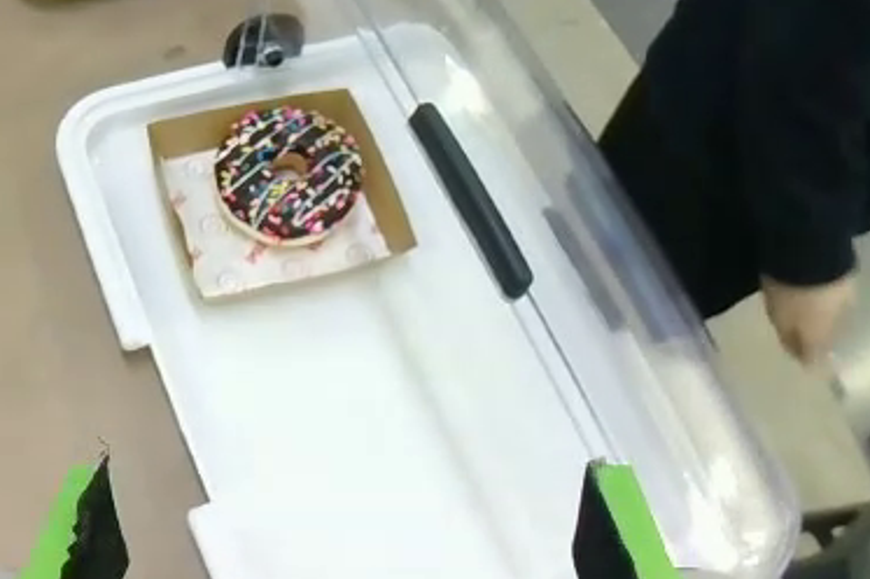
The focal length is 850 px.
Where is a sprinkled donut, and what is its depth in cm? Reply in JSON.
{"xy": [290, 166], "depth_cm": 52.9}
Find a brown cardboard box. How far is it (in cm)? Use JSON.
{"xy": [185, 136], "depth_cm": 54.1}
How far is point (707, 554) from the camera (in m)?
0.30
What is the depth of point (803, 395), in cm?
156.6
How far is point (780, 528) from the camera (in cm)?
31.7
